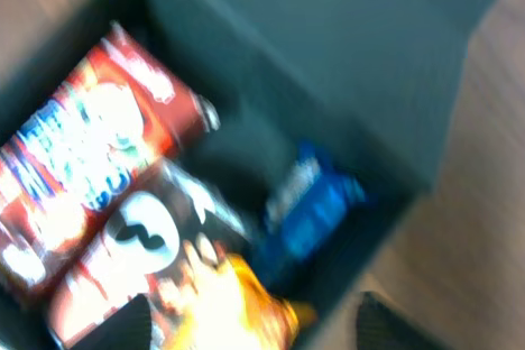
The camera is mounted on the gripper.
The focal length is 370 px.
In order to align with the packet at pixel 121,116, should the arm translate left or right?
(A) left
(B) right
A
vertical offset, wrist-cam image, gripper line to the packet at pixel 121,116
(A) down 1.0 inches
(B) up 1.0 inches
B
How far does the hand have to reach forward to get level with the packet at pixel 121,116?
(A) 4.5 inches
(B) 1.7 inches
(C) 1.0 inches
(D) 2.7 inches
A
